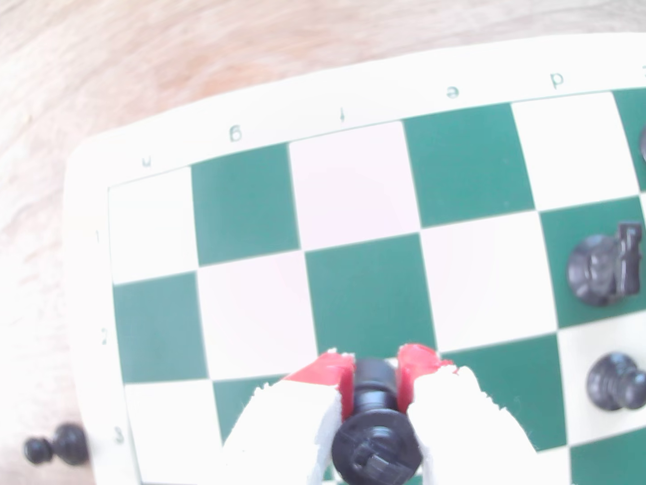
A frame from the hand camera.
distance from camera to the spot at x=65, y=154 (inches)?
8.3 in
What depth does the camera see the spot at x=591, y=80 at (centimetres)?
16.4 cm
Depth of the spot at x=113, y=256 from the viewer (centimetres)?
19.6 cm
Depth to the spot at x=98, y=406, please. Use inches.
7.4 in
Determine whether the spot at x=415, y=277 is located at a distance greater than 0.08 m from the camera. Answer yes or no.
yes
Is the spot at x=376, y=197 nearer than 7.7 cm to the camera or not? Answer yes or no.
no
